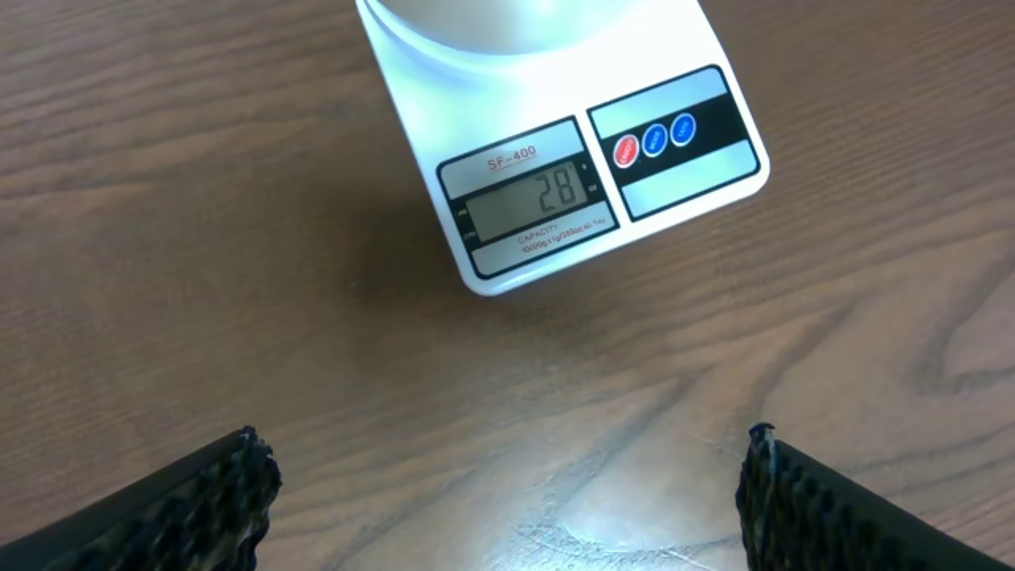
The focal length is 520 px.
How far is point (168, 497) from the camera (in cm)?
7.1
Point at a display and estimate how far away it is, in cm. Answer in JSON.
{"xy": [544, 195], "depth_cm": 22.8}
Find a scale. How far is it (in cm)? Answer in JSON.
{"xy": [587, 141], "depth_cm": 23.2}
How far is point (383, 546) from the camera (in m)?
0.21
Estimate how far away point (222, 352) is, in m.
0.22
